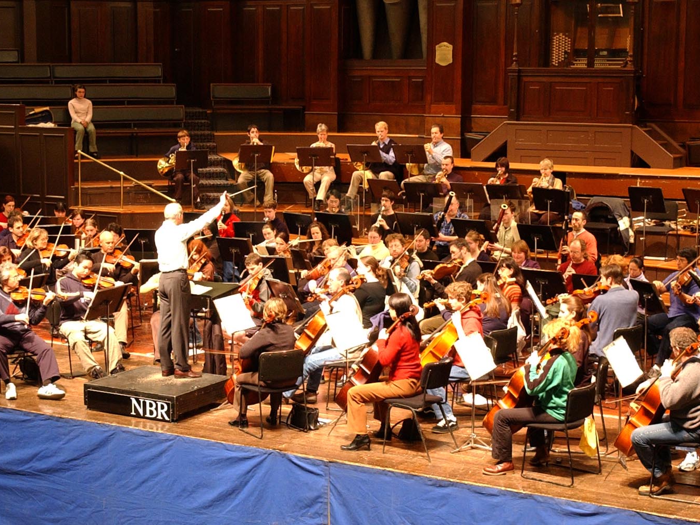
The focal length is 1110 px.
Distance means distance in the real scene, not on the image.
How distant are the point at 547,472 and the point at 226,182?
9887mm

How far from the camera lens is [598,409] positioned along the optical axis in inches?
366

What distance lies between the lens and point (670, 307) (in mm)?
9892

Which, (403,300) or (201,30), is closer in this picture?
(403,300)

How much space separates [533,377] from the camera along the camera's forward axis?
7.35m

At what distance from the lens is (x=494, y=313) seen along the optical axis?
928 cm

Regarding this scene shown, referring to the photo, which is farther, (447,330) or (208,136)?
(208,136)

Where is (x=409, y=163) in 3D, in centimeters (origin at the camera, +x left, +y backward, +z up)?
(-76, -1426, 126)

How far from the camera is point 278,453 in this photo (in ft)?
25.7

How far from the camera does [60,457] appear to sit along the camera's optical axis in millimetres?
8640

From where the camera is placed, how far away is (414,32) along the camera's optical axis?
18.8 m

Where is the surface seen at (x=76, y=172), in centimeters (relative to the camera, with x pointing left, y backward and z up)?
(409, -1648, 135)

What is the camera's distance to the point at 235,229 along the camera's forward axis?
1251 centimetres

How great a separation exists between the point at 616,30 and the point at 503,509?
11491 mm

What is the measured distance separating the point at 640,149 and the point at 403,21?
4884 millimetres

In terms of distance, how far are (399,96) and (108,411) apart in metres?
11.0

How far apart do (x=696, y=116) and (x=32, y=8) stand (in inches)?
440

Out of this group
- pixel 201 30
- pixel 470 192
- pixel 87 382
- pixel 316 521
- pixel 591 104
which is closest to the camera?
pixel 316 521

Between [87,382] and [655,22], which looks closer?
[87,382]

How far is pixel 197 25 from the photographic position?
19.9 metres

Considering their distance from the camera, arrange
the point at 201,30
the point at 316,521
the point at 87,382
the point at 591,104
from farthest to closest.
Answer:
the point at 201,30, the point at 591,104, the point at 87,382, the point at 316,521

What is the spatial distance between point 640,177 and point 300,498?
8.42 m

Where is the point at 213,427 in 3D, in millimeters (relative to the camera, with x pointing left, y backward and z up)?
(1050, -8534, -1271)
